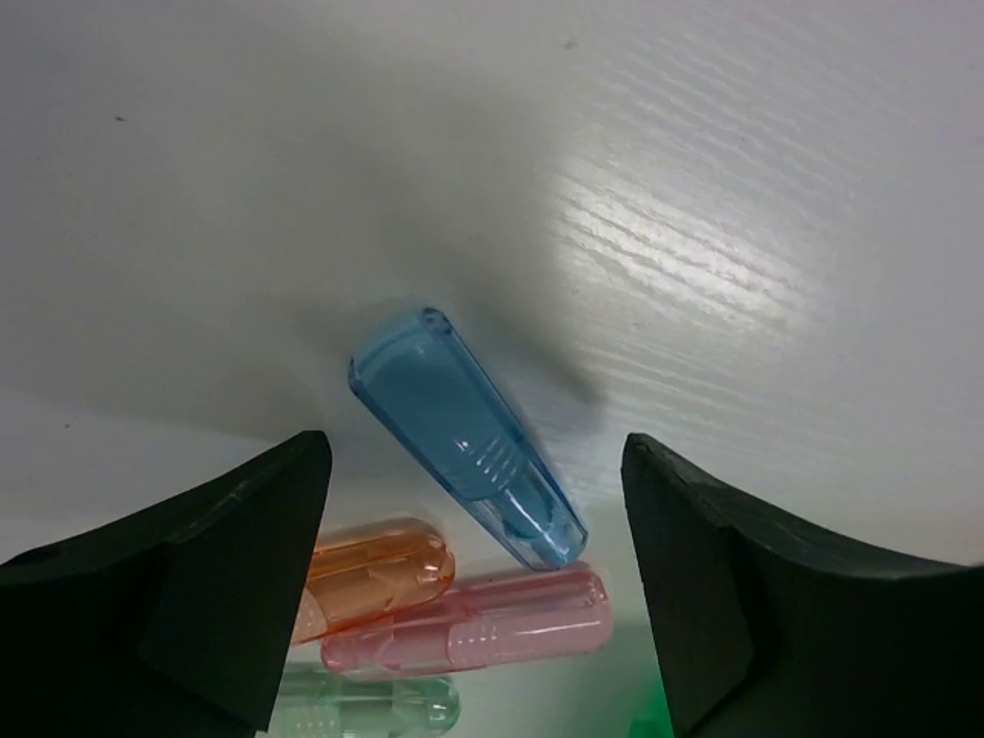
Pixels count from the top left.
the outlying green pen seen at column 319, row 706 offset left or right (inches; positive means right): -2.0
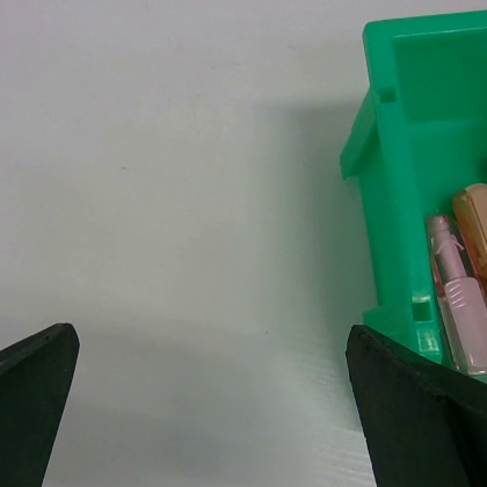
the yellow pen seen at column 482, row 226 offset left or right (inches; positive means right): 5.4
